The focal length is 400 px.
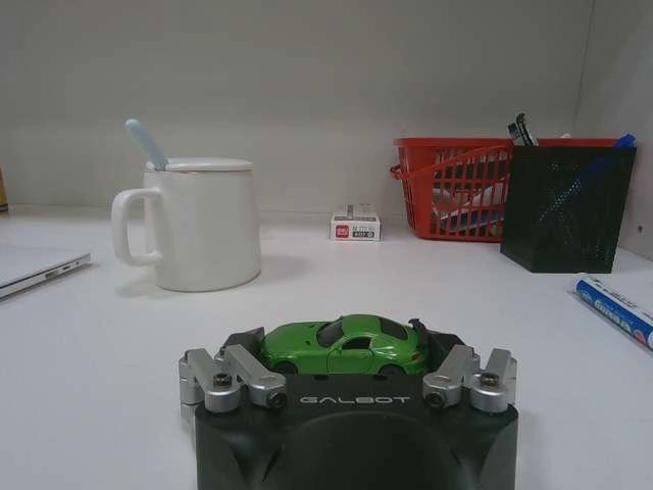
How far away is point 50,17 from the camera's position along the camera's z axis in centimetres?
62.6

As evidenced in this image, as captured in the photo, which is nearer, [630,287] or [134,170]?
[630,287]

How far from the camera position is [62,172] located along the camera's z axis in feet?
2.27

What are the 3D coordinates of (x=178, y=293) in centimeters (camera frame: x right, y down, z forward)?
(-10.7, 3.3, 29.6)

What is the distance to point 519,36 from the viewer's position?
543mm

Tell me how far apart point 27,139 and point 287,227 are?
0.52 meters

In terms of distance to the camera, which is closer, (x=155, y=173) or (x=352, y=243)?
(x=155, y=173)

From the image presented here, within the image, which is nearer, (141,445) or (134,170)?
(141,445)

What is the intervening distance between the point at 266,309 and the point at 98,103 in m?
0.58

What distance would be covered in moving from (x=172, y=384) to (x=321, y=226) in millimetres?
372

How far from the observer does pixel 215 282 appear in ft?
0.98

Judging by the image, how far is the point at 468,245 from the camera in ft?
1.46

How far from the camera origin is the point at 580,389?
18.5 centimetres

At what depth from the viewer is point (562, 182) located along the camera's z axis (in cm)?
33.2

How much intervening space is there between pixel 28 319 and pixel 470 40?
59.9 cm

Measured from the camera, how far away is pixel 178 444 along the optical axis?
14.9 cm

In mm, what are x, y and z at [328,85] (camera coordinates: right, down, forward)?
(8, -244, 592)

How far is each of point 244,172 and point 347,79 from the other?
356mm

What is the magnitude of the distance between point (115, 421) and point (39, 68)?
0.72 metres

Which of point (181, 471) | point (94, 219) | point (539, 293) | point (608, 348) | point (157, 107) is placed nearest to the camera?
point (181, 471)

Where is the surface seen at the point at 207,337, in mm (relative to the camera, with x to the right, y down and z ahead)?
(-66, 51, 230)

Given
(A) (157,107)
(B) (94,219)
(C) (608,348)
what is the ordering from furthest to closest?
1. (A) (157,107)
2. (B) (94,219)
3. (C) (608,348)

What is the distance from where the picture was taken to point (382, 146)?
604mm
